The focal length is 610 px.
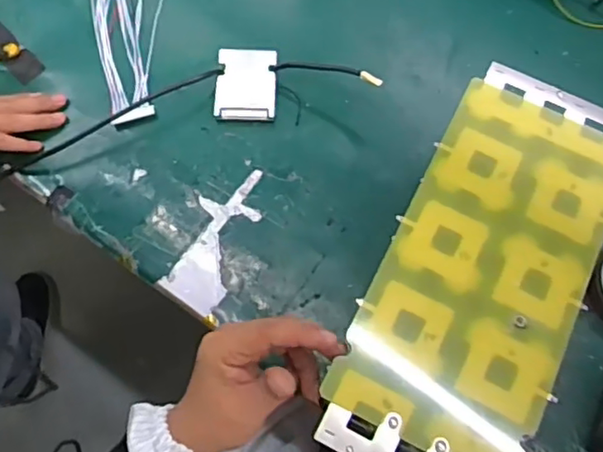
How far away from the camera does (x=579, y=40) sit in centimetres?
65.4

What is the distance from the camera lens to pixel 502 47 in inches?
25.55

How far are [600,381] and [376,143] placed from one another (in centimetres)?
30.5

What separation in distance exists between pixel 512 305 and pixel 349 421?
13.8 cm

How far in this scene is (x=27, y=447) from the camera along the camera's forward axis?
1133 millimetres

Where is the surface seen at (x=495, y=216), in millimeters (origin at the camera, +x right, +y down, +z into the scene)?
(143, -7, 439)

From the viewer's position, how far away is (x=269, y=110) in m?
0.614

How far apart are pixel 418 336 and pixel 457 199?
10.7 cm

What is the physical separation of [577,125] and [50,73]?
1.684 ft

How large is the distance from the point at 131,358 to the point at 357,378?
1.013 m

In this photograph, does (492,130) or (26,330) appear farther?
(26,330)

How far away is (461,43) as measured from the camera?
652mm

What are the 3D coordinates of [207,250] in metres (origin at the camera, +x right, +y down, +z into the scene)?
(-0.088, 0.023, 0.578)

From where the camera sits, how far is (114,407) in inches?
44.36

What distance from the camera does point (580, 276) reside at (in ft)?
1.394

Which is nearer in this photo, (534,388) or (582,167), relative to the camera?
(534,388)

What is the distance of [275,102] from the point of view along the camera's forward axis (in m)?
0.622

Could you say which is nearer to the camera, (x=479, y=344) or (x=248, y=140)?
(x=479, y=344)

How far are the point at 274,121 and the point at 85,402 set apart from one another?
0.762 meters

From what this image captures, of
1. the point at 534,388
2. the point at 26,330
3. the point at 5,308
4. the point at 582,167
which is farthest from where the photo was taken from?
the point at 26,330

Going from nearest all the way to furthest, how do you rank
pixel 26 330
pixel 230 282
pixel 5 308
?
1. pixel 230 282
2. pixel 5 308
3. pixel 26 330

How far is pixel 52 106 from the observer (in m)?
0.617

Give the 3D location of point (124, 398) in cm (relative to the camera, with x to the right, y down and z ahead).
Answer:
(-32.1, 31.5, 113.3)
